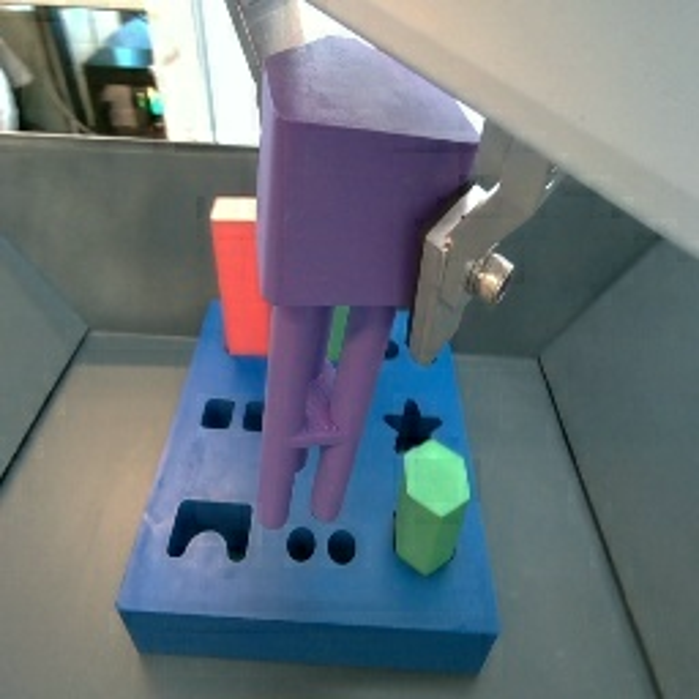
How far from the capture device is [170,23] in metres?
0.393

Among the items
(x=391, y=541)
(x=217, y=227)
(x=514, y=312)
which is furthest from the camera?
(x=514, y=312)

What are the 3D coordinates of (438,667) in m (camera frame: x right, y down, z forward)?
(0.063, 0.156, 0.277)

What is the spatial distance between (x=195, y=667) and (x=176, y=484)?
91 millimetres

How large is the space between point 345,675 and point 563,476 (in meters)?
0.233

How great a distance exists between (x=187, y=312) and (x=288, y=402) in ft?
1.094

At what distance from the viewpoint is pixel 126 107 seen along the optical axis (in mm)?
2083

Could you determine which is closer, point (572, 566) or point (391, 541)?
point (391, 541)

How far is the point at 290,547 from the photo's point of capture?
0.290 m

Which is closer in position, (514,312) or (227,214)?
(227,214)

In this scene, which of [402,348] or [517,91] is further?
[402,348]

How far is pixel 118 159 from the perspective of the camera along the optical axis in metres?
0.402

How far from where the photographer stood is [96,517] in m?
0.336

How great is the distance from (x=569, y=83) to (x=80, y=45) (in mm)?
2581

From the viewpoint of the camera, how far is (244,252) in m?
0.326

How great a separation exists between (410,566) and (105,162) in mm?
383

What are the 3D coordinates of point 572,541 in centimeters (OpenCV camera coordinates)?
(18.6, 11.7, 34.1)

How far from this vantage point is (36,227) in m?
0.424

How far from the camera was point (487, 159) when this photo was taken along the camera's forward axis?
102 millimetres

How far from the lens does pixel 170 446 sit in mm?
317

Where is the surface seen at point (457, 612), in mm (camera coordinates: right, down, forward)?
(70, 119, 255)

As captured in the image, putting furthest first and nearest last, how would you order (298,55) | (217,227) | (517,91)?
1. (217,227)
2. (298,55)
3. (517,91)

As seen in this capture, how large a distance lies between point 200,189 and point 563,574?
40.4 cm
